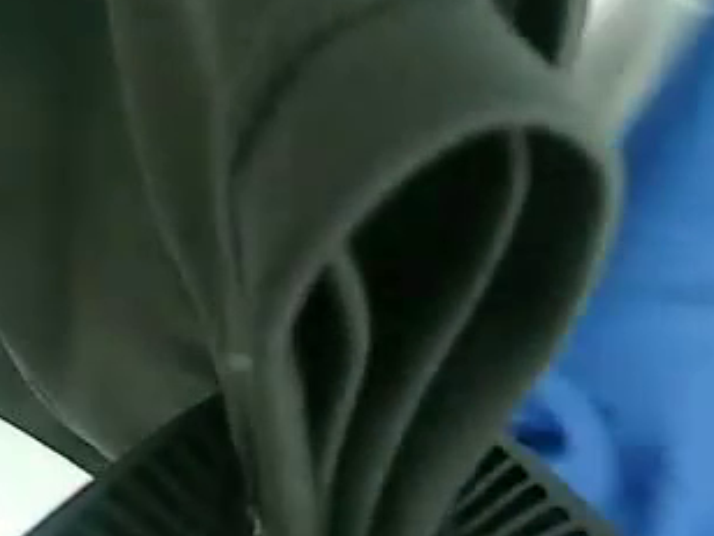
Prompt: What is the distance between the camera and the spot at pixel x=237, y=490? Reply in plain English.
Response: From the lens, the spot at pixel x=237, y=490 is about 11.6 cm away.

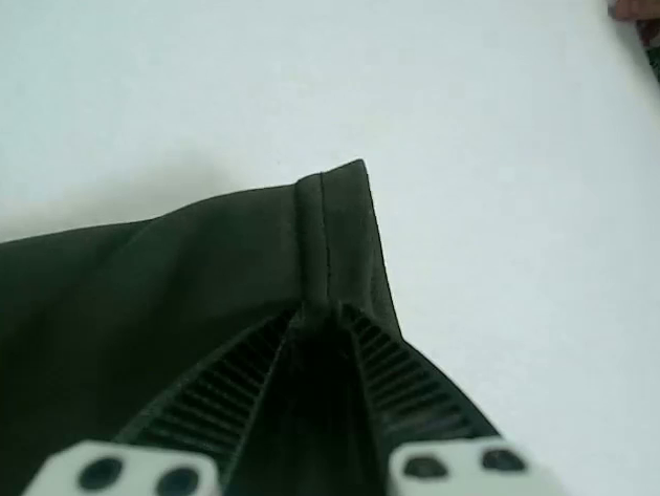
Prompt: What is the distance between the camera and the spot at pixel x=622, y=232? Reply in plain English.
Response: From the lens, the spot at pixel x=622, y=232 is about 26.1 cm away.

